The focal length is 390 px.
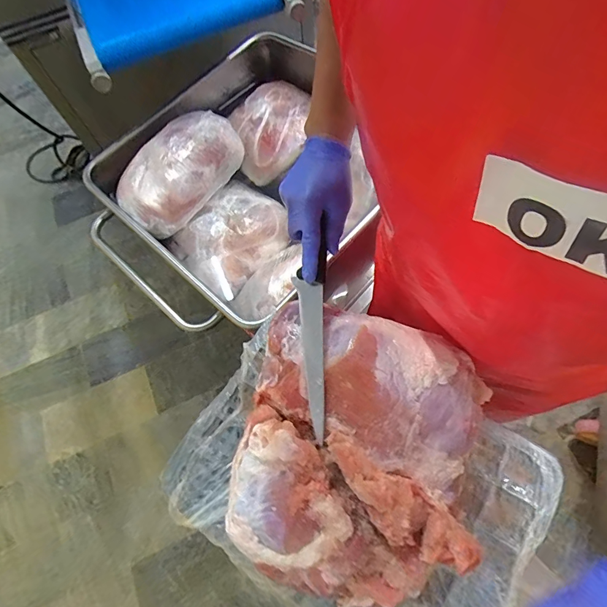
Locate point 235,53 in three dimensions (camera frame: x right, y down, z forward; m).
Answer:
(-0.188, -0.686, 1.067)

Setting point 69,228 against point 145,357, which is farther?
point 69,228

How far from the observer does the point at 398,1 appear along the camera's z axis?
20.0cm

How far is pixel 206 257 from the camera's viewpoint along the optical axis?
39.21 inches

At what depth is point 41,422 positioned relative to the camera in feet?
4.604

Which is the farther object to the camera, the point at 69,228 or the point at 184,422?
the point at 69,228

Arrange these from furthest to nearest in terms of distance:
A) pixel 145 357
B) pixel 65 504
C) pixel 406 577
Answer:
1. pixel 145 357
2. pixel 65 504
3. pixel 406 577

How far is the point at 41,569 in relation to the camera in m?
1.177

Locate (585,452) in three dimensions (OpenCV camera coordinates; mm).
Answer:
(871, 462, 1202)

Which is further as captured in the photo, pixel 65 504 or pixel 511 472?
pixel 65 504

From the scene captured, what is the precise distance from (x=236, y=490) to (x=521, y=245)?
0.392 m

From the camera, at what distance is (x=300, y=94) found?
1.098 m

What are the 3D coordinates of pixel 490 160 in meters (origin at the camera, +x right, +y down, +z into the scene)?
(0.105, -0.081, 0.219)

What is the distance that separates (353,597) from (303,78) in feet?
4.428

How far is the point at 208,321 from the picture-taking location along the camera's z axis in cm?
83.2

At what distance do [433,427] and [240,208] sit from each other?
0.773 meters

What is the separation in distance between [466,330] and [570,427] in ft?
3.713

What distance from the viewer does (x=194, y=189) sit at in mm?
959

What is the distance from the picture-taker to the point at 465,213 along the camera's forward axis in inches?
10.26

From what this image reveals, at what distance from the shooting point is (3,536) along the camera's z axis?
1.230 meters

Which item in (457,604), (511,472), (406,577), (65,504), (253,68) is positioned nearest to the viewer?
(406,577)

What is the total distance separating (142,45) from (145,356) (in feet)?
3.297

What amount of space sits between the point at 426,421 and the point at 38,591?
138.0 cm
